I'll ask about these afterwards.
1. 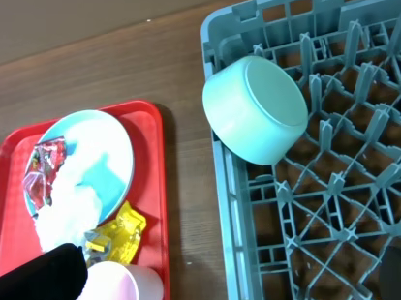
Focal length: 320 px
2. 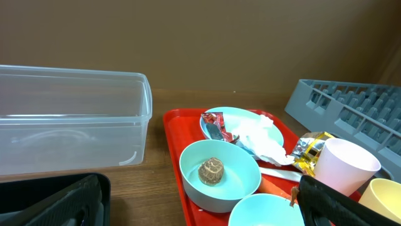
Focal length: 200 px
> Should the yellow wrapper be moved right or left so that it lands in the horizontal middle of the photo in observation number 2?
left
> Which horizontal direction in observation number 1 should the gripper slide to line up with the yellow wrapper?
left
